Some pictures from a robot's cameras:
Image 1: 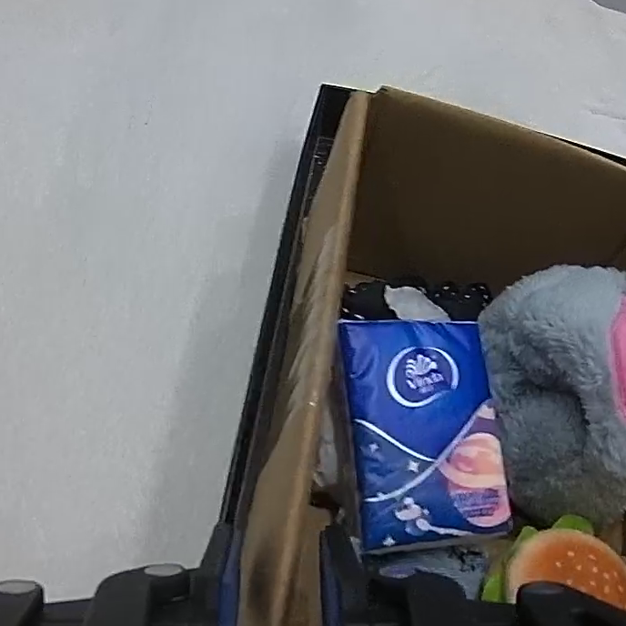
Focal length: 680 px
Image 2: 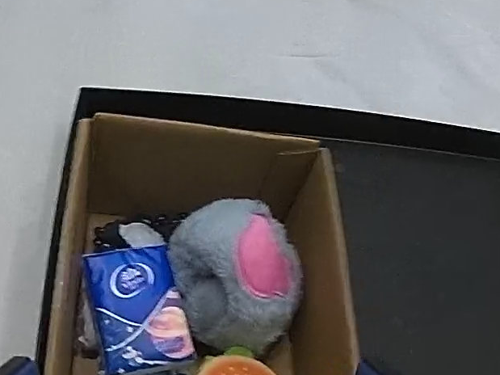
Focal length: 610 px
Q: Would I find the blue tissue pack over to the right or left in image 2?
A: left
